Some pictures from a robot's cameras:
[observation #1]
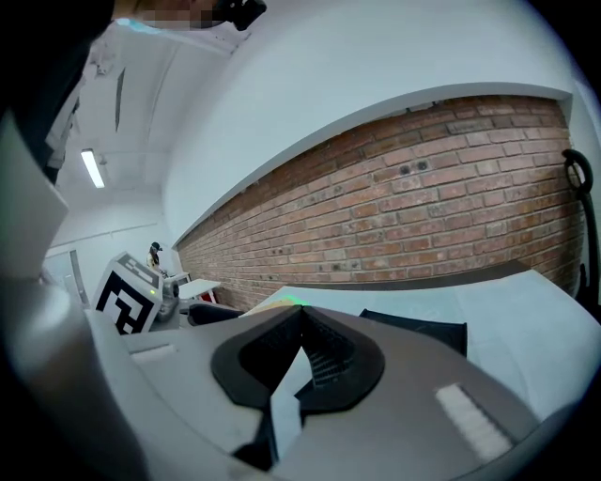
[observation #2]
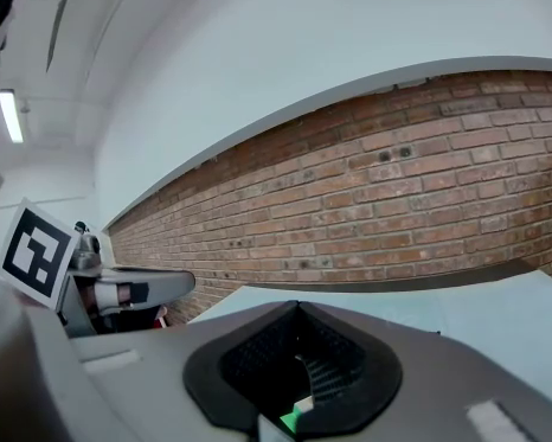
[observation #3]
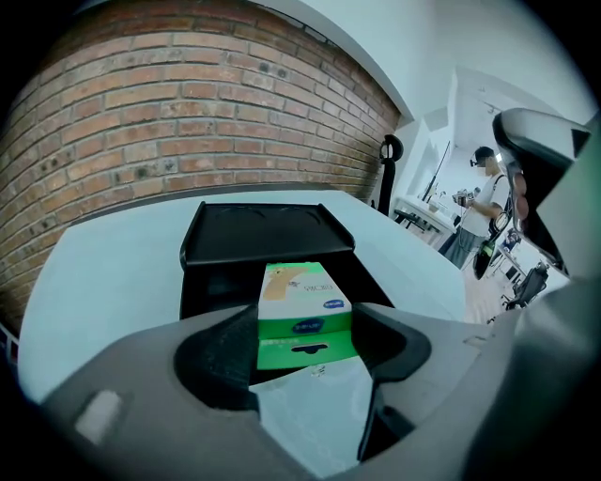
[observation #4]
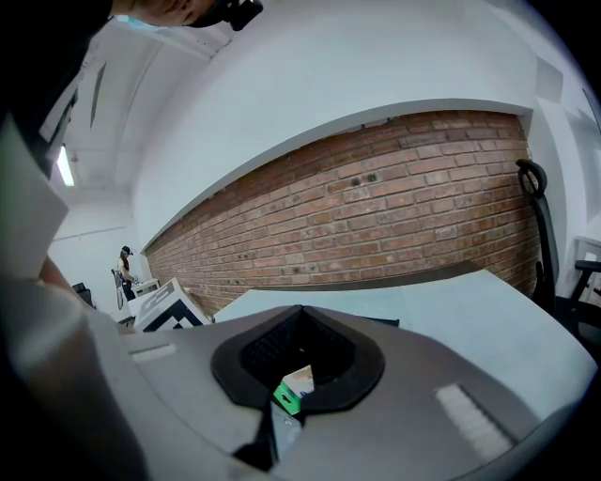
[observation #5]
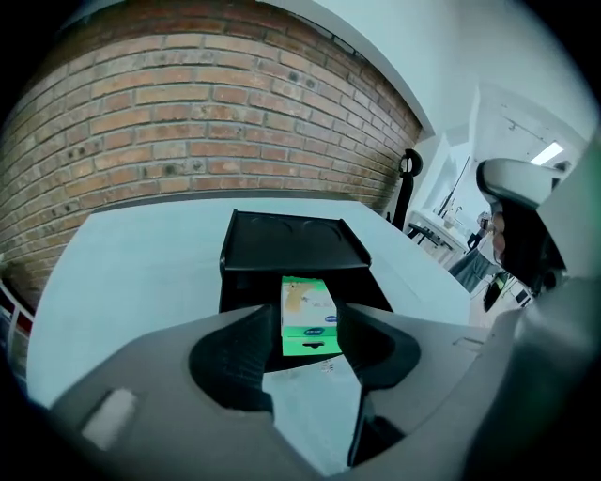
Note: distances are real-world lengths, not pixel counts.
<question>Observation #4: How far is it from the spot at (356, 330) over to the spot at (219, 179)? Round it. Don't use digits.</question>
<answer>eighty-six centimetres</answer>
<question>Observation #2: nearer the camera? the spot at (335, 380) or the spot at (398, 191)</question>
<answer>the spot at (335, 380)</answer>
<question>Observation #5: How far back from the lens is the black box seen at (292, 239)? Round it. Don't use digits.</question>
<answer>twenty-four centimetres</answer>
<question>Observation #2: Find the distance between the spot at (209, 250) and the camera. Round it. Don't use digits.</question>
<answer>one hundred seven centimetres</answer>
